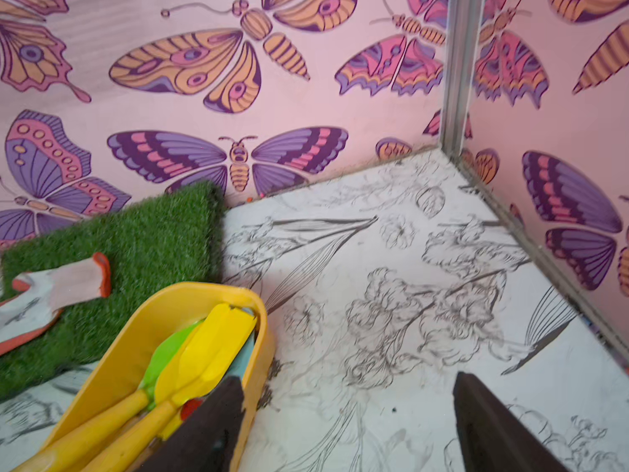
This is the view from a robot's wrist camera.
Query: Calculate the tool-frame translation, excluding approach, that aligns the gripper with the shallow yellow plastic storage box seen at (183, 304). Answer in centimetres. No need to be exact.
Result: Move the gripper 20 centimetres left and 14 centimetres down.
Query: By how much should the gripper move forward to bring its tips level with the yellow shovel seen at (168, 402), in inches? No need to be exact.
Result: 4 inches in the pointing direction.
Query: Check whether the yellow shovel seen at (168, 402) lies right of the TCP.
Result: no
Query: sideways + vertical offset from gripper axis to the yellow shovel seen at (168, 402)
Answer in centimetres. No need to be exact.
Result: Aligning the claw with the yellow shovel seen at (168, 402) in gripper coordinates takes 17 centimetres left and 17 centimetres down.
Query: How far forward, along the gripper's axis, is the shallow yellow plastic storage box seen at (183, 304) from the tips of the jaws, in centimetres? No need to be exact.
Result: Around 20 centimetres to go.
